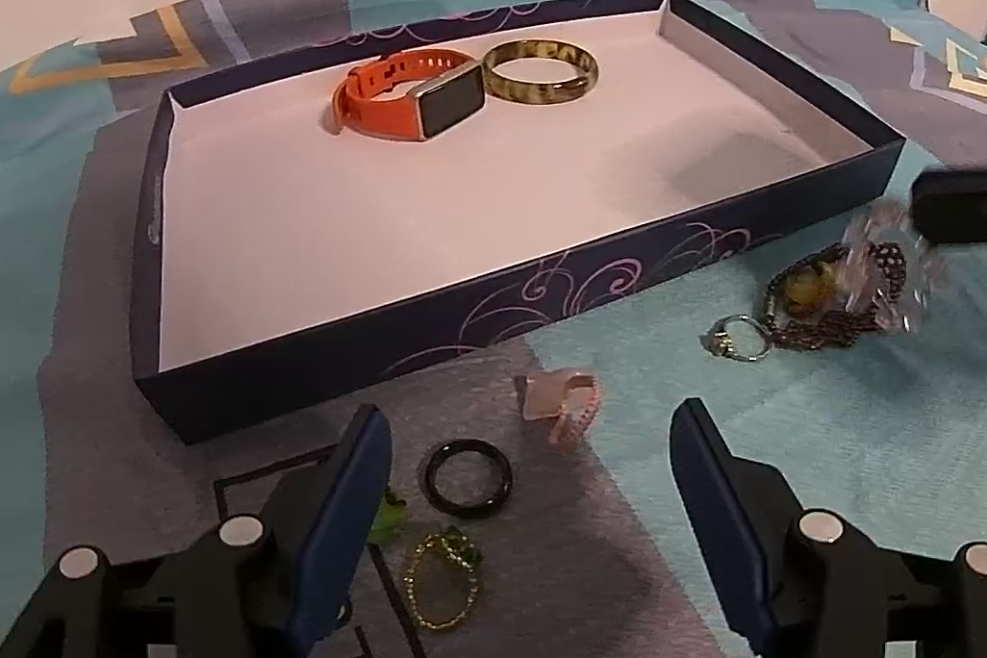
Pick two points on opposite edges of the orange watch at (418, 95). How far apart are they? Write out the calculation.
Actual size ≈ 7.1 cm
Edges: (332, 110), (483, 85)
Size in pixels = √((483 - 332)² + (110 - 85)²) = 153 px
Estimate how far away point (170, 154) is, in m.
0.235
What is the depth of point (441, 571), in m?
0.128
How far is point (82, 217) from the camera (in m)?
0.218
